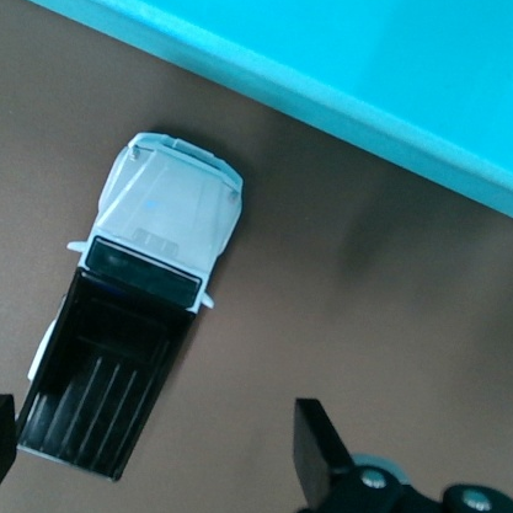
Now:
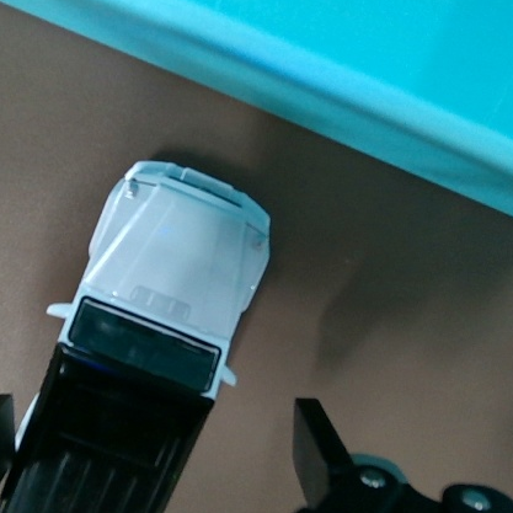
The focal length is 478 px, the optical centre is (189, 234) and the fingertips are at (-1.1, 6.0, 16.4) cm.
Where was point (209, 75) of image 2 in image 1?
[201, 67]
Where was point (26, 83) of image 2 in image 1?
[49, 67]
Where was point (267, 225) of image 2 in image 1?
[240, 185]
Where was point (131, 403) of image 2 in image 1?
[134, 314]
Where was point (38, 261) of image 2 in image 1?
[55, 214]
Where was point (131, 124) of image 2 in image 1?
[133, 103]
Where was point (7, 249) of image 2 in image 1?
[30, 204]
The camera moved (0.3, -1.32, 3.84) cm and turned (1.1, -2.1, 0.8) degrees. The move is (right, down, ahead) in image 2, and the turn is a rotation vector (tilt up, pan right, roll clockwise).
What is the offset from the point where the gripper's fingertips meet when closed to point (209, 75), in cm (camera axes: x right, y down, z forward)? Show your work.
Match in image 1: (201, 67)
Lens distortion: small
Without the rotation = (201, 67) rotated by (-1.1, 2.1, -0.8) degrees = (216, 77)
Shift in x = 216 - 209 = 7 px, too small to triangulate
Depth ~ 14.7 cm
Right of the camera = (x - centre x) * depth / focal length = (209 - 189) * 14.7 / 478 = 0.6 cm
Down from the camera = (y - centre y) * depth / focal length = (75 - 234) * 14.7 / 478 = -4.9 cm
Offset = (right, down, depth) - fingertips = (0.6, -4.9, 14.7) - (-1.1, 6.0, 16.4) = (1.7, -10.9, -1.7) cm
If I closed now, would that point be between the fingertips? no
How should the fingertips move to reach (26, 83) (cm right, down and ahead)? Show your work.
Match in image 1: (49, 67)
Lens distortion: small
Without the rotation = (49, 67) rotated by (-1.1, 2.1, -0.8) degrees = (66, 81)
Shift in x = 66 - 26 = 40 px
Pixels from centre = 66 - 189 = -123 px
Depth = (focal length * move right - pixels from centre * move ahead) / shift = (478 * 0.3 - (-123) * 3.84) / 40 = (143.4 - (-472.32)) / 40 = 615.72 / 40 = 15.4 cm
Right of the camera = (x - centre x) * depth / focal length = (26 - 189) * 15.4 / 478 = -5.3 cm
Down from the camera = (y - centre y) * depth / focal length = (83 - 234) * 15.4 / 478 = -4.9 cm
Offset = (right, down, depth) - fingertips = (-5.3, -4.9, 15.4) - (-1.1, 6.0, 16.4) = (-4.2, -10.9, -1.0) cm
If I closed now, would that point be between the fingertips? no
